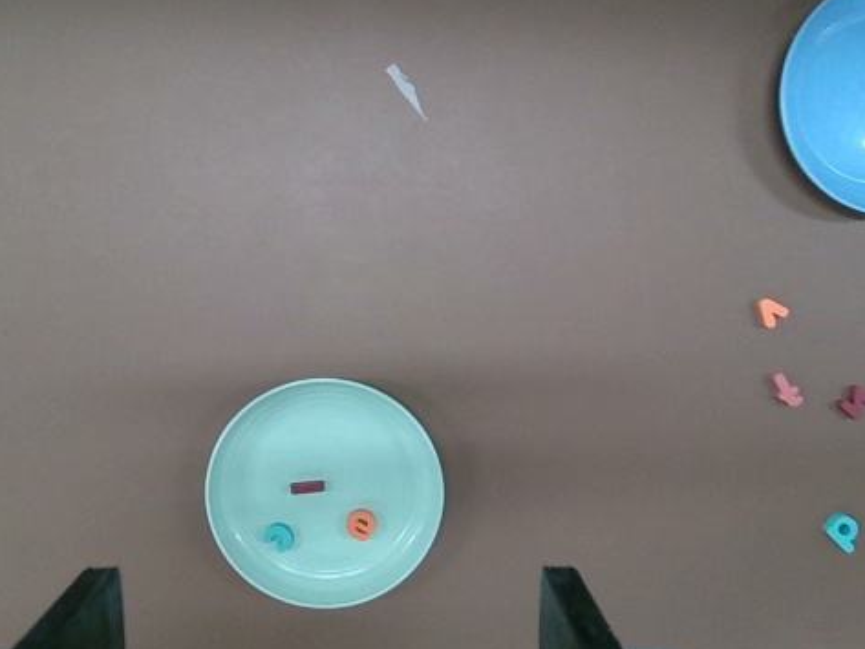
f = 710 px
* **the green plate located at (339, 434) approach-axis distance ahead of gripper:** 43.3 cm
